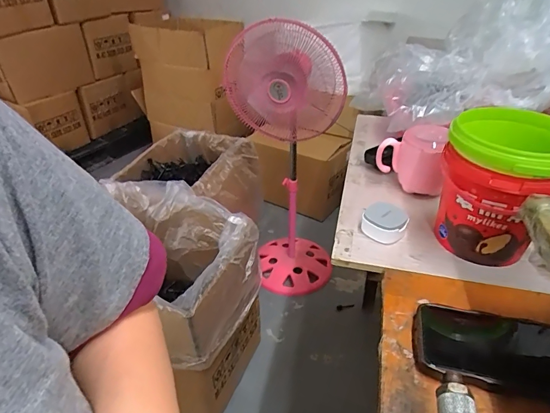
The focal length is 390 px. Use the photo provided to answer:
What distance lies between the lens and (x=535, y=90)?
2.108 feet

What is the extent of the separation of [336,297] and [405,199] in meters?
0.875

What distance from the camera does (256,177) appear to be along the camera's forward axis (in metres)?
1.443

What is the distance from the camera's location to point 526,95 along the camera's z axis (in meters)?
0.653

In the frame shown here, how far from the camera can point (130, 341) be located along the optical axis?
10.48 inches

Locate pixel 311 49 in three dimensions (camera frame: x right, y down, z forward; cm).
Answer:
(9.5, -40.8, 100.8)

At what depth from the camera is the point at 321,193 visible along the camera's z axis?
1705 millimetres

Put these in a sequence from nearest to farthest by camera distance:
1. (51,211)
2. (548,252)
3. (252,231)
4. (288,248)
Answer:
(51,211) < (548,252) < (252,231) < (288,248)

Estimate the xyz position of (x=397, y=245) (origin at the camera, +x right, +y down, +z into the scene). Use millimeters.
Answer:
(158, 50, 500)

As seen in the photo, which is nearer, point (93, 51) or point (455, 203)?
point (455, 203)

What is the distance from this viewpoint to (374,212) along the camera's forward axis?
0.522 meters

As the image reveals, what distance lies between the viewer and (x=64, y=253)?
219 millimetres

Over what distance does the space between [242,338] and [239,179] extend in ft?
1.751

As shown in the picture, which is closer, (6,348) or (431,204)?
(6,348)

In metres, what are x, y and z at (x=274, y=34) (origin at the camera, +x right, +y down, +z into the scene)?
(-0.002, -0.445, 1.002)

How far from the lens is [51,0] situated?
6.142 feet

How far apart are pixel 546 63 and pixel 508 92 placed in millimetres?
63

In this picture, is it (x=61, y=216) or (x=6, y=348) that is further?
(x=61, y=216)

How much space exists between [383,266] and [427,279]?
51mm

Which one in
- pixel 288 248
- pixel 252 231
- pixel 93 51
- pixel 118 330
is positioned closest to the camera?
pixel 118 330

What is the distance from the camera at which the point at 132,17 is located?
7.052 feet

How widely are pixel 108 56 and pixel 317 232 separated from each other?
1.555 metres

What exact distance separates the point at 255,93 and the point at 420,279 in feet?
2.541
